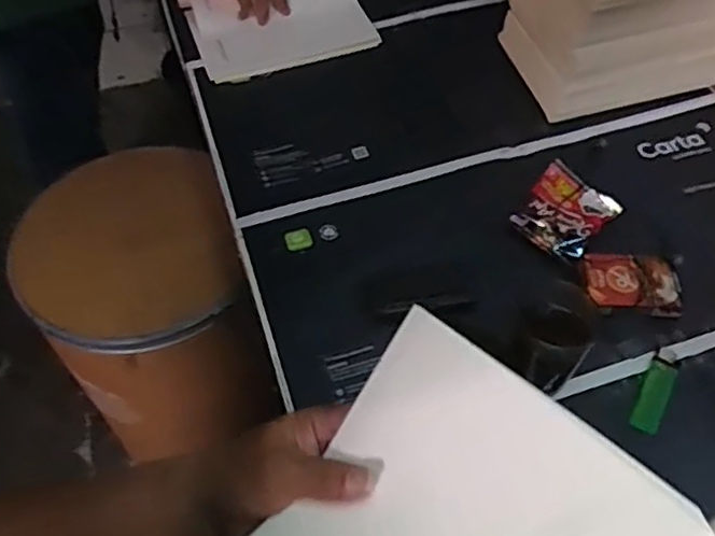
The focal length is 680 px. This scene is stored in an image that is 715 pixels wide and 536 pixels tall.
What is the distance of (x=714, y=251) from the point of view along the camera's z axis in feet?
2.275

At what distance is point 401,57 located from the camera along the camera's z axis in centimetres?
93.9

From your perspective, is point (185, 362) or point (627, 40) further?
point (185, 362)

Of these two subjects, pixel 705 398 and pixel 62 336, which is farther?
pixel 62 336

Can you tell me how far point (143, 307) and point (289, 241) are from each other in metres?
0.342

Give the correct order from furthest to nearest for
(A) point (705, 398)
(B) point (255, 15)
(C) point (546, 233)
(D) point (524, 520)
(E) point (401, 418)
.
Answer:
(B) point (255, 15), (C) point (546, 233), (A) point (705, 398), (E) point (401, 418), (D) point (524, 520)

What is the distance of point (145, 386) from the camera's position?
40.74 inches

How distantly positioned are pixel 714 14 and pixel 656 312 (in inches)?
14.12

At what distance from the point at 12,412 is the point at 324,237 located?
1.248 meters

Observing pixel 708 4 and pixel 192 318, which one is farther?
pixel 192 318

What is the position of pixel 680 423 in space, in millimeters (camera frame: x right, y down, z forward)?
(278, 134, 584)

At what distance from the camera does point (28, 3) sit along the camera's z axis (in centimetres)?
101.7

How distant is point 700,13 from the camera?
74.0 cm

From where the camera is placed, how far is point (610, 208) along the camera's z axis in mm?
718

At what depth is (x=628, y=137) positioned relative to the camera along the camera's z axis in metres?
0.795

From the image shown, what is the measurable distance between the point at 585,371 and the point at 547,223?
0.162m

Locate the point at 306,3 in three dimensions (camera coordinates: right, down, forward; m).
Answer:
(-0.070, -0.364, 0.937)

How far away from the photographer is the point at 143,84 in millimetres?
2207

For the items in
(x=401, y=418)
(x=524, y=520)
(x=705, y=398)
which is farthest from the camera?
(x=705, y=398)

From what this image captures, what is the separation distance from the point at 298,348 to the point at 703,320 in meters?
0.428

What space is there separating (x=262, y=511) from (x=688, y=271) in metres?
0.504

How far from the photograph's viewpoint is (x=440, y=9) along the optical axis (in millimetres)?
951

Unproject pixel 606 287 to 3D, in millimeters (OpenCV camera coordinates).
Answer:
(236, 19, 642)
